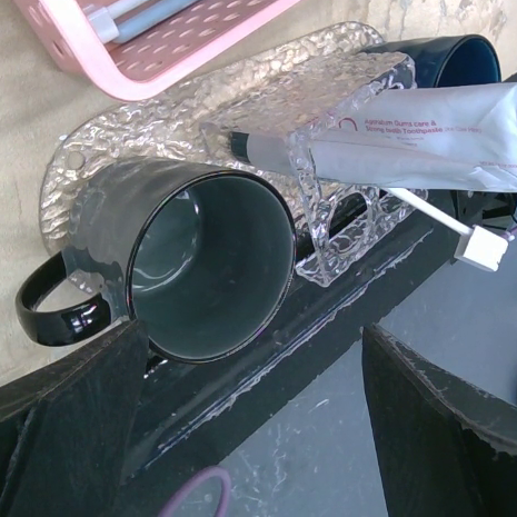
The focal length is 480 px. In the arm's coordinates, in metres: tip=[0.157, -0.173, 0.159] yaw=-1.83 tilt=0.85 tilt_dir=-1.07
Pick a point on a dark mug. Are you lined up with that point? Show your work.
Dark mug: pixel (181, 228)
Spot straight below the gripper: (85, 233)
Error right in the image: about 0.051 m
Error up in the image: about -0.002 m
Image right, in the arm's axes = (cos(yaw), sin(yaw)) = (cos(-1.83), sin(-1.83)) = (-0.256, -0.967)
Image up, in the arm's axes = (-sin(yaw), cos(yaw)) = (0.967, -0.256)
Move = error right * image right + error up * image up = 0.051 * (-0.256, -0.967) + (-0.002) * (0.967, -0.256) = (-0.015, -0.049) m
New position = tip + move = (0.157, -0.173) + (-0.015, -0.049) = (0.142, -0.222) m
Length of the move = sqrt((-0.015)^2 + (-0.049)^2) = 0.051 m
Lined up (within 0.02 m)? 0.051 >= 0.02, so no
